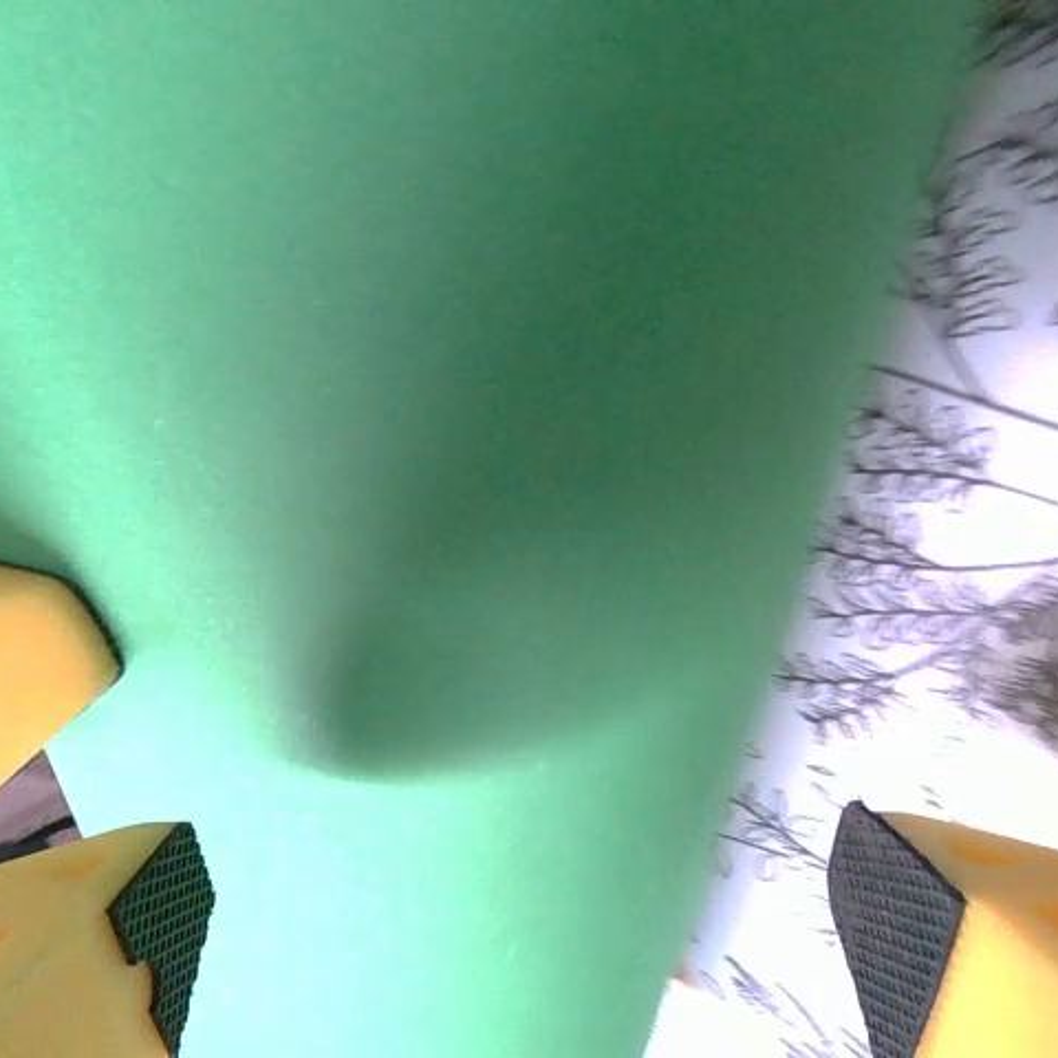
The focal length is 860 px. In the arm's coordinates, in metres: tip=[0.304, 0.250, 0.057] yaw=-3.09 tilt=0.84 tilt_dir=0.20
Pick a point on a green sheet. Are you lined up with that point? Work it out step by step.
Green sheet: pixel (441, 397)
Spot straight below the gripper: (670, 739)
Error right in the picture ≈ -0.016 m
Error up in the picture ≈ 0.047 m
Picture right, in the arm's axes = (cos(yaw), sin(yaw)) = (cos(-3.09), sin(-3.09)) = (-0.999, -0.052)
Picture up, in the arm's axes = (-sin(yaw), cos(yaw)) = (0.052, -0.999)
Move = error right * picture right + error up * picture up = -0.016 * (-0.999, -0.052) + 0.047 * (0.052, -0.999) = (0.018, -0.046) m
Goal = tip + move = (0.304, 0.250) + (0.018, -0.046) = (0.322, 0.204) m
Distance to move = sqrt(0.018^2 + (-0.046)^2) = 0.049 m
Lined up (within 0.02 m)? 0.049 >= 0.02, so no
